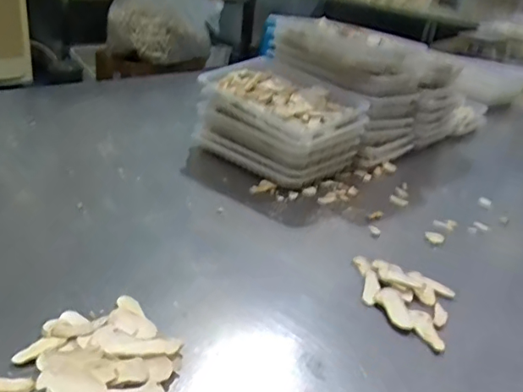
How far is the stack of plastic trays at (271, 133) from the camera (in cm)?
84.8
